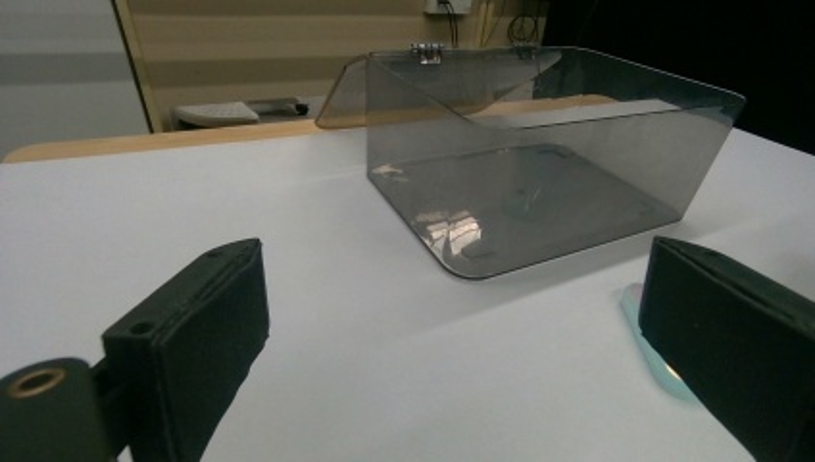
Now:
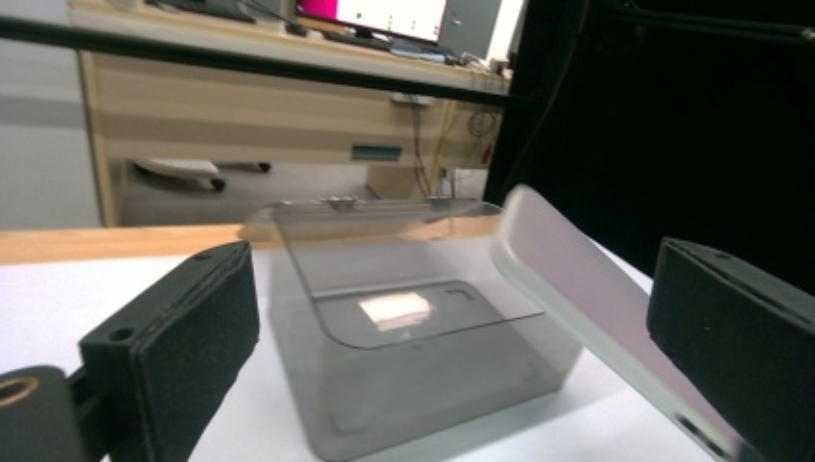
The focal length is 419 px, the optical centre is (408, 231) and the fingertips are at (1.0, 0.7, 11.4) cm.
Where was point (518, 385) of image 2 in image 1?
[635, 218]
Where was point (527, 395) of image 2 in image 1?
[648, 225]
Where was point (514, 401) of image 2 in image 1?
[636, 230]
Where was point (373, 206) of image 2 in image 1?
[461, 55]
